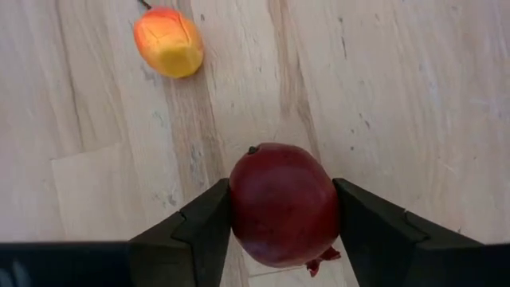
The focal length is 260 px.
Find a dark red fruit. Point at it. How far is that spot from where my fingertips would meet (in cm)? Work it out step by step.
Where the fingertips would meet: at (280, 188), depth ≈ 10.9 cm
Dark red fruit: at (285, 211), depth ≈ 8.6 cm
Forward = object depth - fingertip depth = 8.6 - 10.9 = -2.3 cm
Right of the fingertips ≈ -0.1 cm
Down from the fingertips ≈ 0.4 cm
Total distance = √(forward² + right² + down²) = √((-2.3)² + (-0.1)² + 0.4²) = 2.3 cm
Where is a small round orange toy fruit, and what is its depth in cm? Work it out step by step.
Pixel: (167, 36)
Opposite edges: (151, 66), (185, 18)
Size in pixels = √((185 - 151)² + (66 - 18)²) = 59 px
Physical size ≈ 2.5 cm
Distance = focal length × physical size / size in pixels = 260 × 2.5 / 59 = 11.0 cm
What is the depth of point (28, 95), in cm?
13.8
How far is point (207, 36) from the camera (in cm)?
12.9
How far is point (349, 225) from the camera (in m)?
0.087
